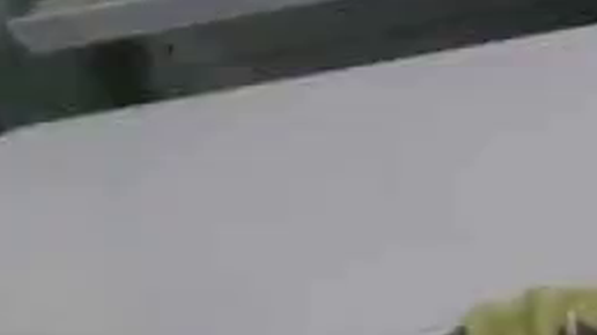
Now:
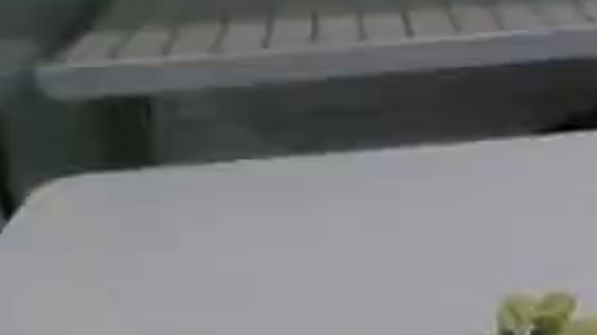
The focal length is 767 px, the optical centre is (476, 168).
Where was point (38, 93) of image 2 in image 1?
[15, 47]
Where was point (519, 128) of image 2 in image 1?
[534, 39]
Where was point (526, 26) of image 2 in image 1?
out of view
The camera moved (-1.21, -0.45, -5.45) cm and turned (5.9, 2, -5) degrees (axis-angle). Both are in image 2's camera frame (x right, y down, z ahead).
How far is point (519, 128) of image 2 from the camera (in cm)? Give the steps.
Match in image 1: (534, 39)
Lens distortion: small
Without the rotation = (534, 39) rotated by (-5.9, -2, 5) degrees = (514, 124)
Parallax in x = 514 − 519 = -5 px, too small to triangulate
Depth ≈ 131.6 cm
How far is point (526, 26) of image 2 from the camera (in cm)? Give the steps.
Match in image 1: out of view, so can't triangulate
Depth ≈ 95.3 cm
